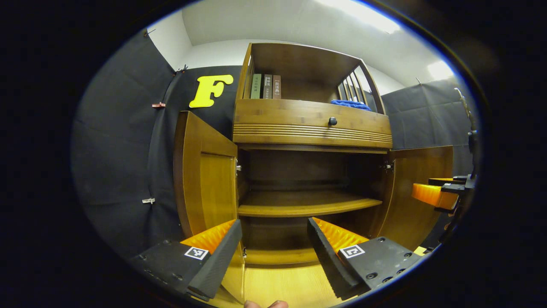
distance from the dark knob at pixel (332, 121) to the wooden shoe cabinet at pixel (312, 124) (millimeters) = 61
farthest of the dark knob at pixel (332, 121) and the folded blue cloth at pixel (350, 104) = folded blue cloth
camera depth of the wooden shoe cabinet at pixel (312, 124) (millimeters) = 372
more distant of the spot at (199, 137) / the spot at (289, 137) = spot at (289, 137)
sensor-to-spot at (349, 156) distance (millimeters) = 695
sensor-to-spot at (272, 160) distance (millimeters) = 725
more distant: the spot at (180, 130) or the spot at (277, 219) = spot at (277, 219)
